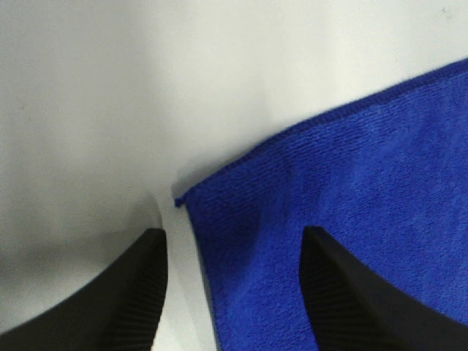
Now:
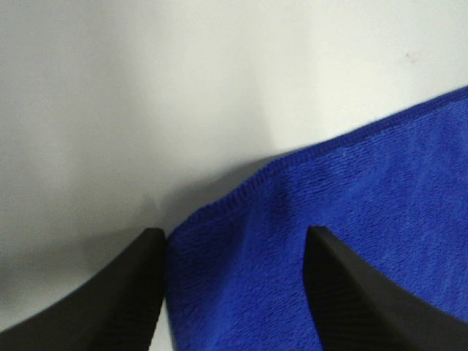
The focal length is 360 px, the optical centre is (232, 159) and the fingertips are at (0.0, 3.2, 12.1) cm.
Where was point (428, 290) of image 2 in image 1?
[457, 254]
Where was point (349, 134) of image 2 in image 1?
[382, 93]
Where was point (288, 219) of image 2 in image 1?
[323, 176]
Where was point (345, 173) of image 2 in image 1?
[380, 131]
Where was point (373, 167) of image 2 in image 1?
[407, 126]
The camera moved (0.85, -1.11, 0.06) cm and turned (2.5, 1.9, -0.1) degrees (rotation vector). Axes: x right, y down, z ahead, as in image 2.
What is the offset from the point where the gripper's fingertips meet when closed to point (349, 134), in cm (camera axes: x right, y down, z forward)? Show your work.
Same point in image 1: (382, 93)
Lens distortion: small
With the camera's turn undone = (382, 93) rotated by (-2.5, -1.9, 0.1) degrees = (367, 110)
Shift in y = 110 − 134 = -24 px
Pixels from centre = 110 − 159 = -49 px
Depth = (focal length × move down − pixels from centre × move ahead) / shift = (360 × (-1.11) − (-49) × 0.06) / (-24) = (-399.6 − (-2.94)) / (-24) = -396.66 / (-24) = 16.5 cm
Right of the camera = (x − centre x) × depth / focal length = (349 − 232) × 16.5 / 360 = 5.4 cm
Down from the camera = (y − centre y) × depth / focal length = (134 − 159) × 16.5 / 360 = -1.1 cm
Offset = (right, down, depth) − fingertips = (5.4, -1.1, 16.5) − (0.0, 3.2, 12.1) = (5.4, -4.3, 4.4) cm
Between the fingers? no
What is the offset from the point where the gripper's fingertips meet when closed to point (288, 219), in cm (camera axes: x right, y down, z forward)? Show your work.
Same point in image 1: (323, 176)
Lens distortion: small
With the camera's turn undone = (323, 176) rotated by (-2.5, -1.9, 0.1) degrees = (311, 192)
Shift in y = 192 − 219 = -27 px
Pixels from centre = 192 − 159 = 33 px
Depth = (focal length × move down − pixels from centre × move ahead) / shift = (360 × (-1.11) − 33 × 0.06) / (-27) = (-399.6 − 1.98) / (-27) = -401.58 / (-27) = 14.9 cm
Right of the camera = (x − centre x) × depth / focal length = (288 − 232) × 14.9 / 360 = 2.3 cm
Down from the camera = (y − centre y) × depth / focal length = (219 − 159) × 14.9 / 360 = 2.5 cm
Offset = (right, down, depth) − fingertips = (2.3, 2.5, 14.9) − (0.0, 3.2, 12.1) = (2.3, -0.7, 2.8) cm
Between the fingers? no
